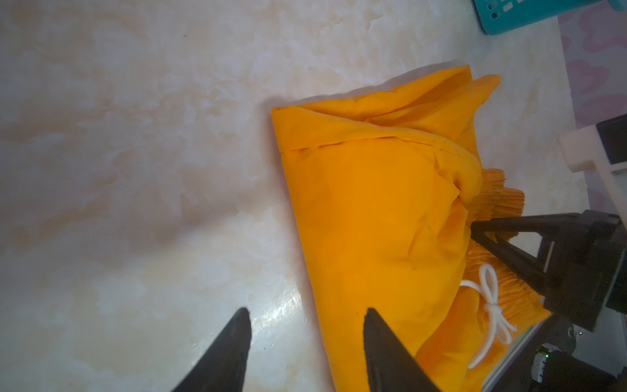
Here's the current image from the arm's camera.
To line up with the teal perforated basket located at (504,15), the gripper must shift right.
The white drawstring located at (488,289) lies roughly 24.5 cm from the fingertips.
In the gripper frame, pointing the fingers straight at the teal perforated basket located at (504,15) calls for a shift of 22.9 cm to the right and 14.7 cm up.
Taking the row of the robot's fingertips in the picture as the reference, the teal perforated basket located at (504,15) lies above it.
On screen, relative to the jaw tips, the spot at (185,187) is higher.
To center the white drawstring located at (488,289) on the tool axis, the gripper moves 19.7 cm to the right and 10.1 cm down.
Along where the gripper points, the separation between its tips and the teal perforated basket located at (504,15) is 24.6 cm.
